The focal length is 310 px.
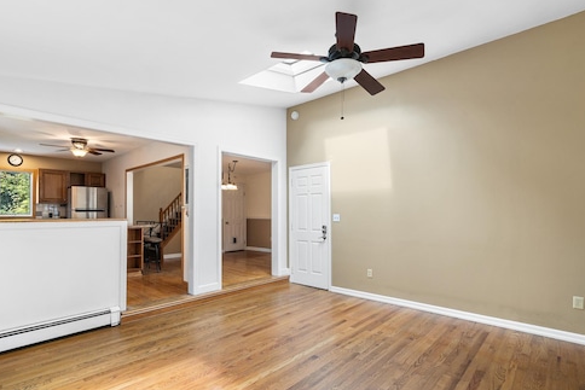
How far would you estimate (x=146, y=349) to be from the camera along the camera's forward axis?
2.96 meters

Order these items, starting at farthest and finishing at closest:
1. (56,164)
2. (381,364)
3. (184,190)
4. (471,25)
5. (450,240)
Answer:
(56,164) > (184,190) > (450,240) > (471,25) > (381,364)

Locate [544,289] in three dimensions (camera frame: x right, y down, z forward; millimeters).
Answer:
(2768, 1048, 3560)

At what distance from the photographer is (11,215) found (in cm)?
683

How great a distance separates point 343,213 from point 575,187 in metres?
2.81

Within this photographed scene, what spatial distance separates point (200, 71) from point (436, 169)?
3.32m

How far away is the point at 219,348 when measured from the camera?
3.01 m

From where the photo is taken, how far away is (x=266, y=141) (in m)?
5.76

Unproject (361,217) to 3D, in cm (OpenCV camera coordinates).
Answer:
(110, 38, 503)

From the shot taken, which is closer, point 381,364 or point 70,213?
point 381,364

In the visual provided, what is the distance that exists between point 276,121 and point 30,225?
4.16 meters

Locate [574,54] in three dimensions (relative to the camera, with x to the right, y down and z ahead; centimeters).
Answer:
(295, -147, 350)

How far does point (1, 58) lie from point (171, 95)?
1.95 metres

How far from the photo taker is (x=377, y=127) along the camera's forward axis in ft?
16.0

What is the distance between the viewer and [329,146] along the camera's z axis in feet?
17.9

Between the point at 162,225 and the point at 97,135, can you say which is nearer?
the point at 97,135

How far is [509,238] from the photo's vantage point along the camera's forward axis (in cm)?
378

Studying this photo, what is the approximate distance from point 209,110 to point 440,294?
4305 millimetres

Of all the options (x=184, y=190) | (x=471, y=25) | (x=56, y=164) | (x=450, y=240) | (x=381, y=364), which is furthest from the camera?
(x=56, y=164)

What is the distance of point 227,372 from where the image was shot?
255 centimetres

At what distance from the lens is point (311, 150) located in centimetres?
572

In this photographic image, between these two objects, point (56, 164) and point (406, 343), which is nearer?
point (406, 343)

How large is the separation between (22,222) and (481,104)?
17.7ft
